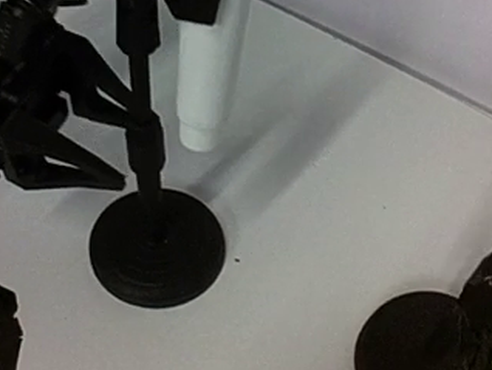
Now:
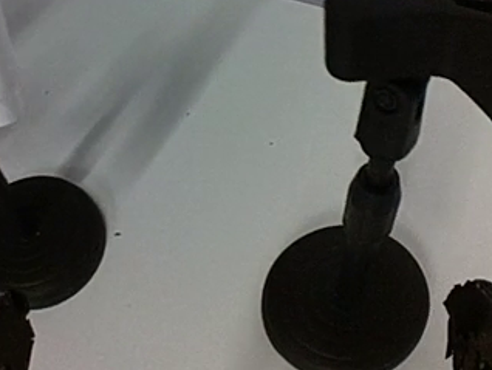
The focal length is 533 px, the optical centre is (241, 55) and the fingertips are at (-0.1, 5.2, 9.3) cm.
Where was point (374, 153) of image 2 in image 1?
out of view
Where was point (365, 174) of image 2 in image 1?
out of view
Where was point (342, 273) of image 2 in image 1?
[434, 333]
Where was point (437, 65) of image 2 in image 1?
out of view
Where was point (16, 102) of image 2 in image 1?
[221, 136]
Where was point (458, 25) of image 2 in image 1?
out of view
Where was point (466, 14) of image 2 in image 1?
out of view
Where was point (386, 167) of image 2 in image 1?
out of view
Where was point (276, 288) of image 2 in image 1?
[371, 334]
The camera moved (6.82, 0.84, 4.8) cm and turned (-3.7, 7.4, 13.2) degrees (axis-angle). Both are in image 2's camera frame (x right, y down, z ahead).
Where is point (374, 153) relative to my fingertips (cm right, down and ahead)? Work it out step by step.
Same point in image 1: out of view, so can't triangulate
Depth ≈ 19.6 cm
Right of the camera ≈ 5.1 cm
Down from the camera ≈ 3.7 cm
Offset = (right, down, depth) - fingertips = (5.1, 3.7, 19.6) - (-0.1, 5.2, 9.3) = (5.2, -1.5, 10.3) cm
Between the fingers? no
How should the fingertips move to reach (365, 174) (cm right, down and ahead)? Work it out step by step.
Same point in image 1: out of view, so can't triangulate
Depth ≈ 22.0 cm
Right of the camera ≈ 5.3 cm
Down from the camera ≈ 5.1 cm
Offset = (right, down, depth) - fingertips = (5.3, 5.1, 22.0) - (-0.1, 5.2, 9.3) = (5.4, -0.1, 12.7) cm
Between the fingers? no
